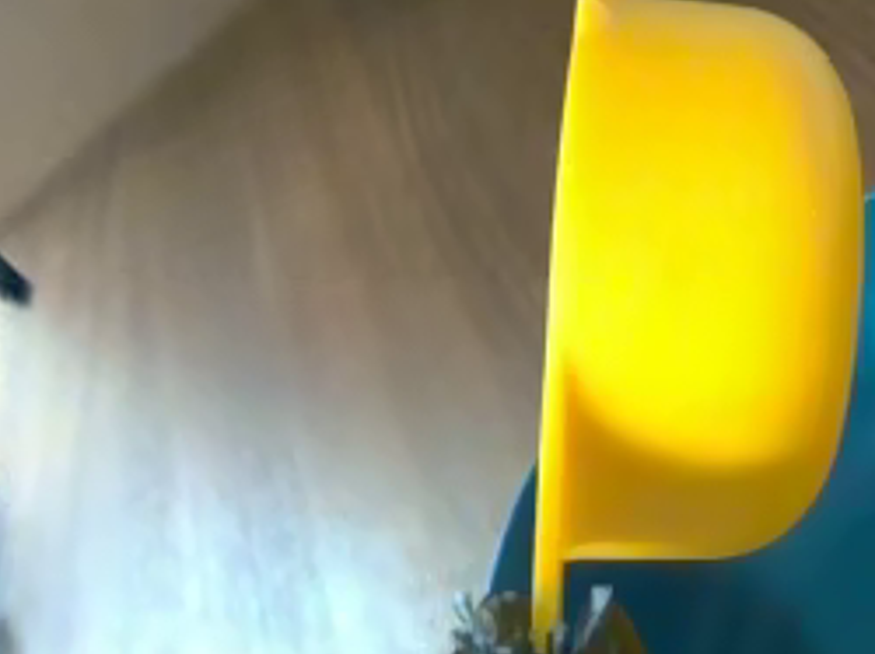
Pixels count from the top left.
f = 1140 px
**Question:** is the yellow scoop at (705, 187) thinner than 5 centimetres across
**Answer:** yes

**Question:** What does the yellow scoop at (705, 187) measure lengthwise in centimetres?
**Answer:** 5.5 centimetres

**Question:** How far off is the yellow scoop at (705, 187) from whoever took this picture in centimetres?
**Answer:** 10.5 centimetres

